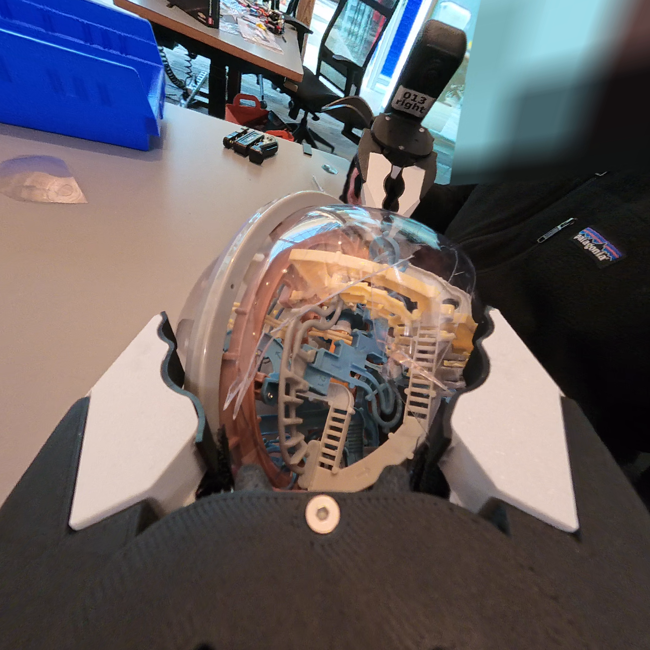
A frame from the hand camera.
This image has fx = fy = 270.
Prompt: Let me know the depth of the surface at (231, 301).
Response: It's roughly 110 mm from the lens.

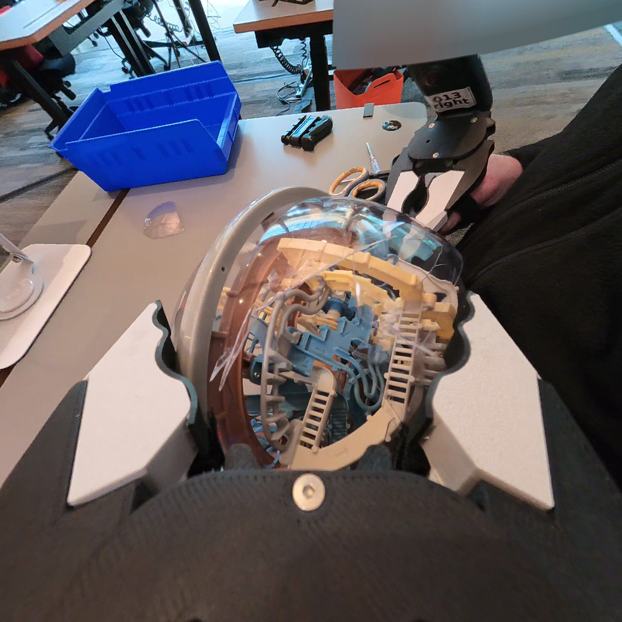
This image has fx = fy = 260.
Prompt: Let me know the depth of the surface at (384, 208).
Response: It's roughly 157 mm from the lens.

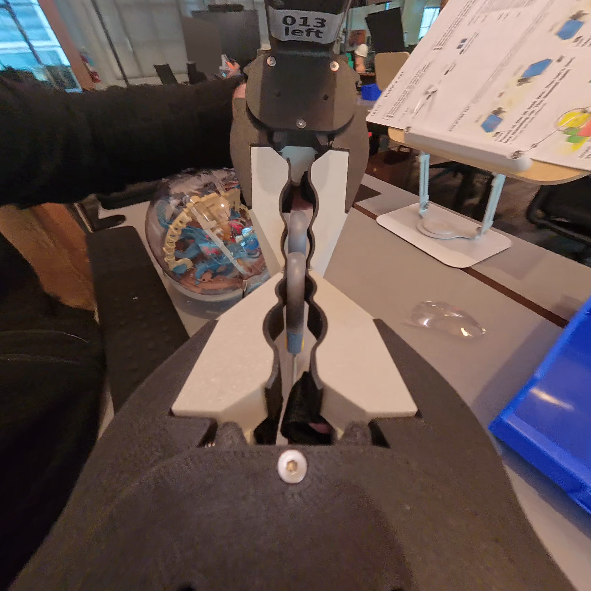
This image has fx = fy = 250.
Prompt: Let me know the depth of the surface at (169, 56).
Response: It's roughly 4893 mm from the lens.

